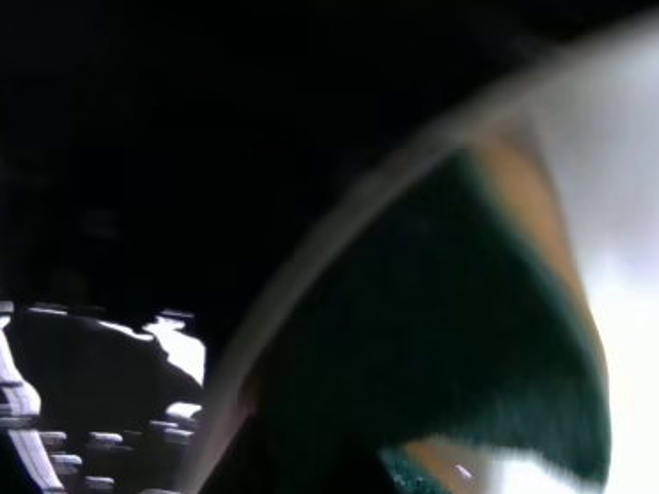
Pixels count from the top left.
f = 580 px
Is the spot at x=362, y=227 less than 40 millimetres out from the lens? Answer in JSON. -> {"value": false}
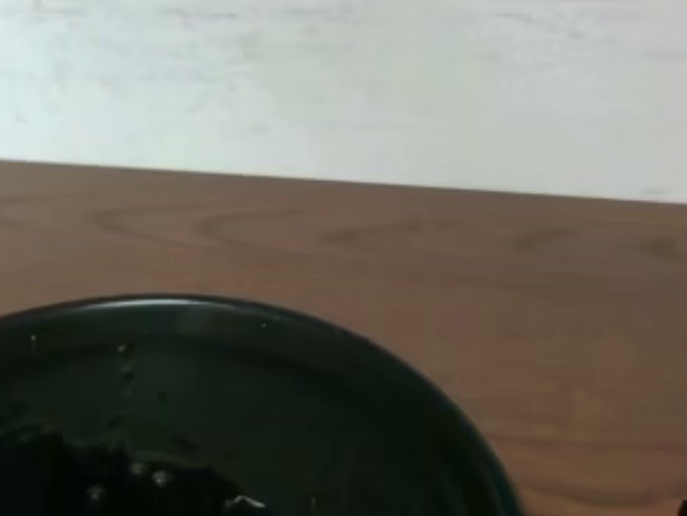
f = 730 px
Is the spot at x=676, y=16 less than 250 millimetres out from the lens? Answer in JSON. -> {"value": false}
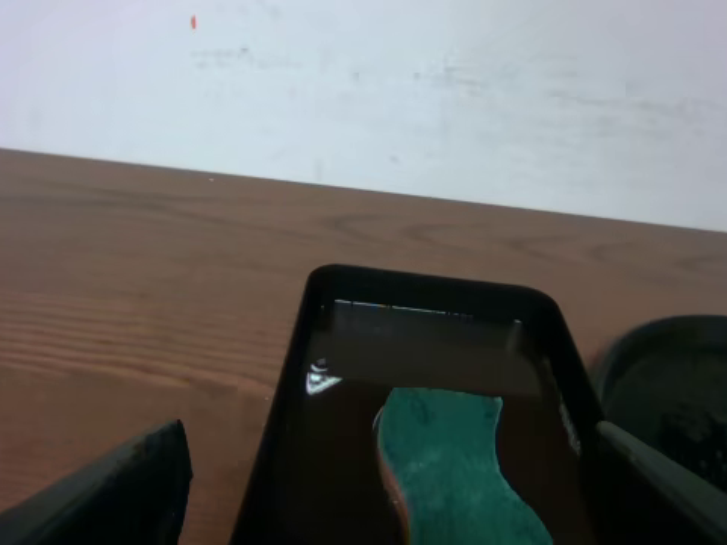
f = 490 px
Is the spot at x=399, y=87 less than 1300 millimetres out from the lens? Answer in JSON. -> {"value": true}
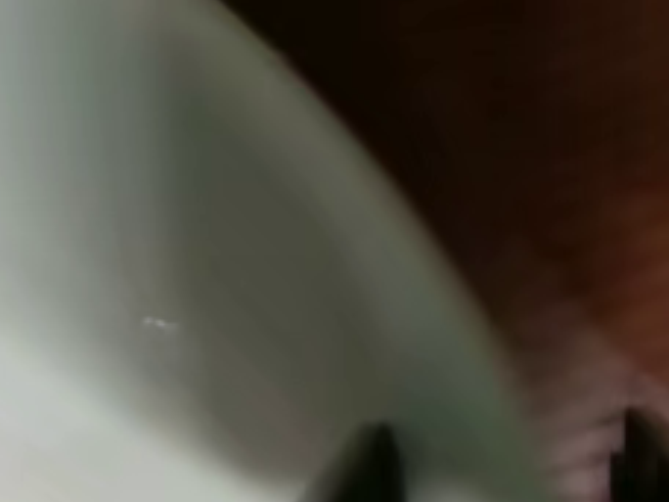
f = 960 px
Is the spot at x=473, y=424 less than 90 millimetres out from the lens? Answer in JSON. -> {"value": false}
